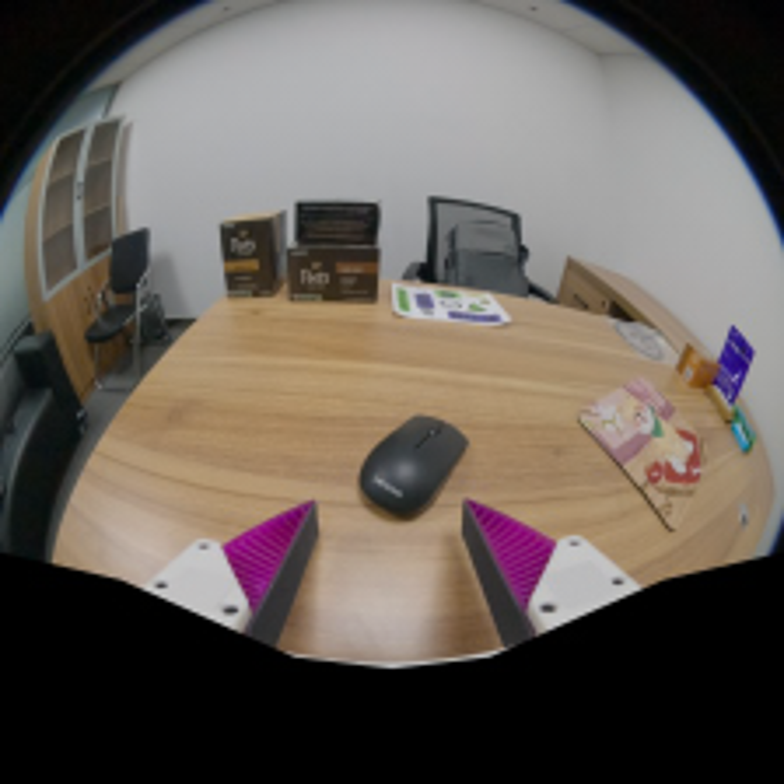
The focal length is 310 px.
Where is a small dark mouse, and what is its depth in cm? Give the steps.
Location: (411, 467)
Opposite edges: (381, 442), (439, 481)
Apparent size = √((439 − 381)² + (481 − 442)²) = 70 px
Real size ≈ 5.4 cm
Depth = focal length × real size ÷ apparent size = 310 × 5.4 ÷ 70 = 23.9 cm
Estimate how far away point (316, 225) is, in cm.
41.2
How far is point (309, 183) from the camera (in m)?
1.308
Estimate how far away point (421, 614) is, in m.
0.159
